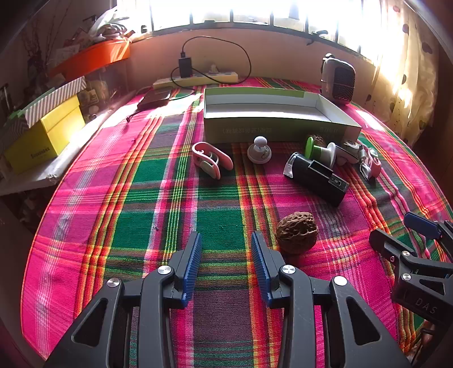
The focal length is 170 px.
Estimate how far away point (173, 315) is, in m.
0.090
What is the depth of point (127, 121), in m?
0.266
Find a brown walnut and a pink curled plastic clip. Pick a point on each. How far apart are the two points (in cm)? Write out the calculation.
Brown walnut: at (296, 231), depth ≈ 10.8 cm
Pink curled plastic clip: at (208, 157), depth ≈ 16.8 cm
Offset across the image ≈ 8.8 cm
Depth offset = 16.8 - 10.8 = 6.0 cm
Total distance = √(offset across the image² + depth offset²) = √(8.8² + 6.0²) = 10.7 cm
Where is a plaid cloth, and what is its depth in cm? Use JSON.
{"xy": [129, 202], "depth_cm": 15.3}
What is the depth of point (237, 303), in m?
0.097
